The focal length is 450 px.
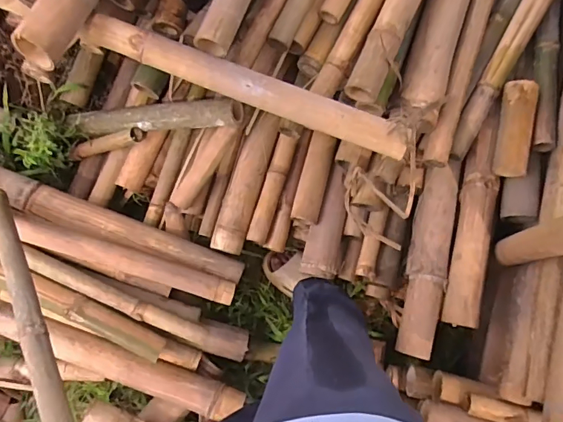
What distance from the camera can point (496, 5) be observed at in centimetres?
91.3

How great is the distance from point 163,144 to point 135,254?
0.995 feet

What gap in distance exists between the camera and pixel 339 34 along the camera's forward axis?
0.79 metres

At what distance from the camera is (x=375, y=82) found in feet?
2.42

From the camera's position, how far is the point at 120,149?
1095mm

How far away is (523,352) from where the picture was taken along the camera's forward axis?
78.7cm

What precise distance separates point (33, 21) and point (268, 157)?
539 mm

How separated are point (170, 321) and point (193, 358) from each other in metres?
0.12

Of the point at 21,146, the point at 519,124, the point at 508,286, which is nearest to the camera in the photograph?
the point at 519,124

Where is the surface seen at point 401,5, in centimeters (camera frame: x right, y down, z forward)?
(20.2, -34.5, 76.0)

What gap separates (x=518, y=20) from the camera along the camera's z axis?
901 millimetres

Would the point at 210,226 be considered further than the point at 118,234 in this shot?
Yes

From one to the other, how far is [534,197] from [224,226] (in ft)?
2.06

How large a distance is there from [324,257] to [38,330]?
1.839 ft

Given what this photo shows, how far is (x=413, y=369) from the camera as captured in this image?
1026mm

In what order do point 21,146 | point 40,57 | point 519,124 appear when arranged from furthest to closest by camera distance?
point 21,146 → point 519,124 → point 40,57

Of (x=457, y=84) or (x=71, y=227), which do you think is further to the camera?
(x=71, y=227)

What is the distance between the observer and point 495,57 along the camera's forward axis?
89.5cm

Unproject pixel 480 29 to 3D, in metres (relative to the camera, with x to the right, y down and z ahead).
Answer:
(0.382, -0.348, 0.869)

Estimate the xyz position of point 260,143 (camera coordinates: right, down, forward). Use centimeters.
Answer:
(-4.7, -15.1, 101.5)

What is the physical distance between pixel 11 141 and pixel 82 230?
11.56 inches

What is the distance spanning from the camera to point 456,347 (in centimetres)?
118.6
